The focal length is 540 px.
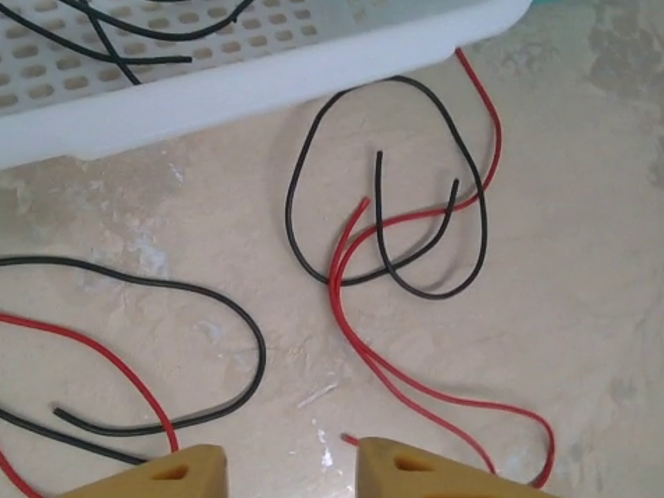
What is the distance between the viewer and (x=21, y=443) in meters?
0.214

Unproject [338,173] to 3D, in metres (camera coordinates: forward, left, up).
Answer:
(0.300, -0.003, 0.041)

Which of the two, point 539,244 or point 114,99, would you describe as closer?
point 114,99

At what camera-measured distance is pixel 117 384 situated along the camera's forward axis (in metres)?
0.234

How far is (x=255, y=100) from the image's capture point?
17.1cm

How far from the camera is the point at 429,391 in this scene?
29.7cm

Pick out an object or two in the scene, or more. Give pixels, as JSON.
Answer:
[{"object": "loose red cables", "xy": [365, 352]}]

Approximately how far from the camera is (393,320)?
30.0 cm

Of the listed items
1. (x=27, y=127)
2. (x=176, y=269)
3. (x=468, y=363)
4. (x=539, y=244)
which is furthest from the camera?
(x=539, y=244)

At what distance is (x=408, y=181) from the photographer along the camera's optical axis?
12.55 inches

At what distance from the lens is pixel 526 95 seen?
0.369 metres

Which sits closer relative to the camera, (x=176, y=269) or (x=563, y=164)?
(x=176, y=269)

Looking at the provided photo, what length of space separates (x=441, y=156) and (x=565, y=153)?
0.329 feet

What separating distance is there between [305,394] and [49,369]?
0.121 meters

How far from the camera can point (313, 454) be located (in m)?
0.268

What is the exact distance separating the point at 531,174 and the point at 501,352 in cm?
11.6

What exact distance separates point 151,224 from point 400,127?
6.10 inches

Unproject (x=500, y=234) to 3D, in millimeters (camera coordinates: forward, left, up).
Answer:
(341, -102, 9)
